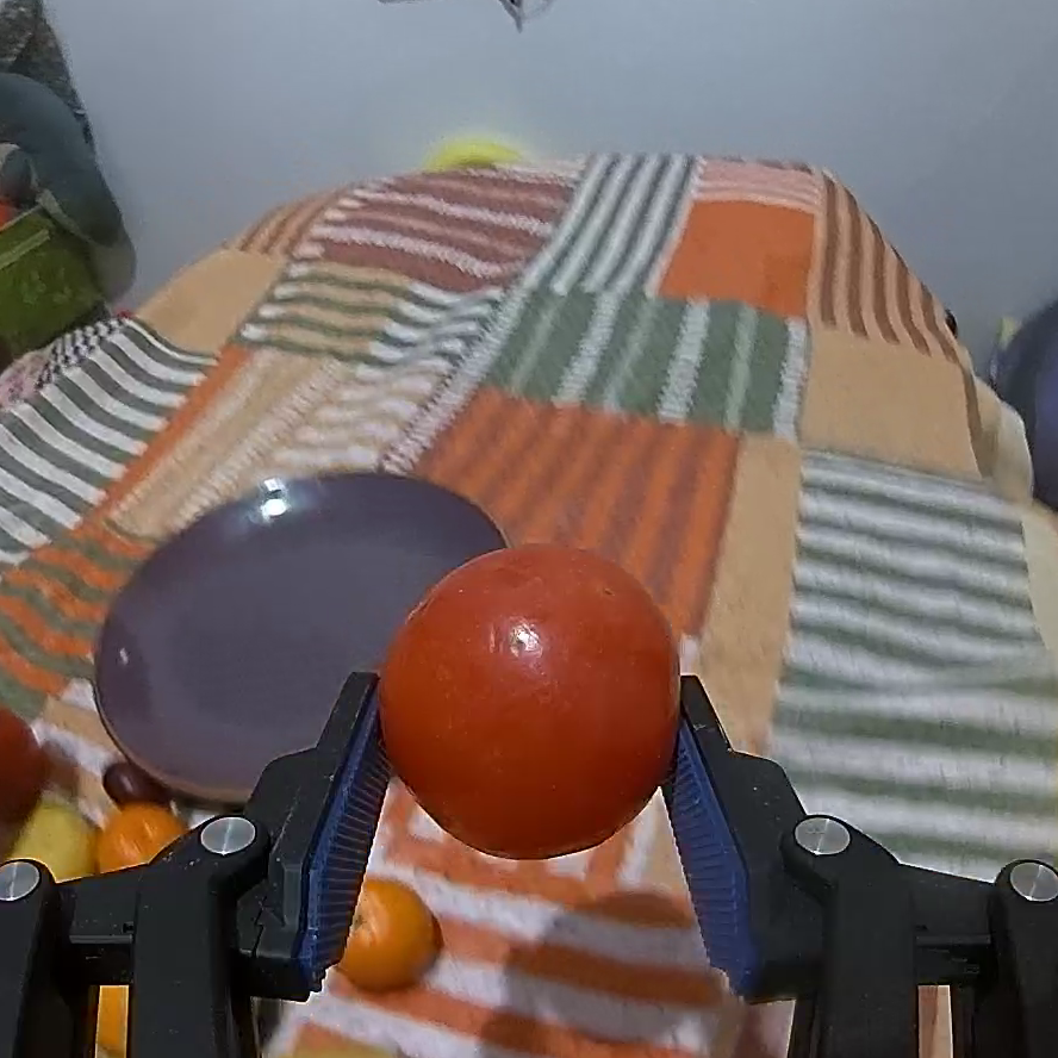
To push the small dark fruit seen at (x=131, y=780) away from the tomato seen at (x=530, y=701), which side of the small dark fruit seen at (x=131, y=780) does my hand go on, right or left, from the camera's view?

right

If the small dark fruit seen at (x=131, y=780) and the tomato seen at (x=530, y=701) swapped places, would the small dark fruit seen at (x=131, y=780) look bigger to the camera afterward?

yes

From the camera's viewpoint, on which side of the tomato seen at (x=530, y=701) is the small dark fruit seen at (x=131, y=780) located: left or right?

left

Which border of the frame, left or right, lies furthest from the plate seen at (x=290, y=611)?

right

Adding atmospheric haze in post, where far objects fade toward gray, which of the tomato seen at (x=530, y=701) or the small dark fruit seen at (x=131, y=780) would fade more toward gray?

the small dark fruit

